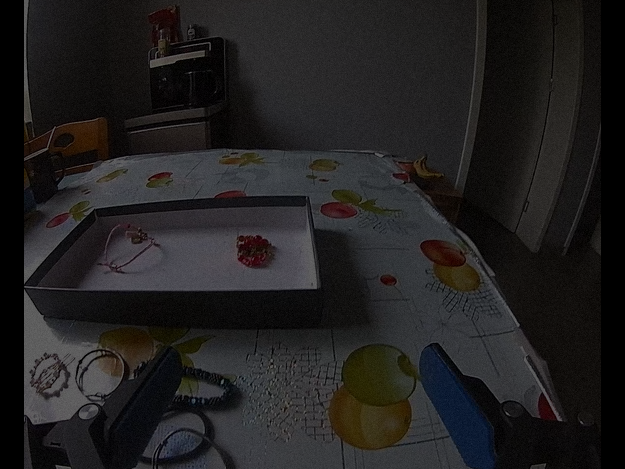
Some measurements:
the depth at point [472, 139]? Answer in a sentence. The picture puts point [472, 139] at a depth of 4.7 feet.
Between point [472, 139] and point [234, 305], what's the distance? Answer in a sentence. The direct distance between point [472, 139] and point [234, 305] works out to 5.5 feet.
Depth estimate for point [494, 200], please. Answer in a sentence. From where the picture was taken, point [494, 200] is about 6.7 feet away.
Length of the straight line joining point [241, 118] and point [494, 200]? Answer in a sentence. The estimated distance from point [494, 200] to point [241, 118] is 6.3 feet.
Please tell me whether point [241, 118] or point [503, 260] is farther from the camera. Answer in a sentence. Measured from the camera, the farther of point [241, 118] and point [503, 260] is point [503, 260].
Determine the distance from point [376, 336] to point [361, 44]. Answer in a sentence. The Euclidean distance from point [376, 336] to point [361, 44] measures 4.8 feet.
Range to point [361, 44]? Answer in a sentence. Point [361, 44] is at a depth of 4.1 feet.
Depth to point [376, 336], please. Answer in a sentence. The z-distance from the camera to point [376, 336] is 0.7 feet.
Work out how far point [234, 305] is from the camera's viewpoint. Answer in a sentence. The distance from the camera to point [234, 305] is 0.7 feet.
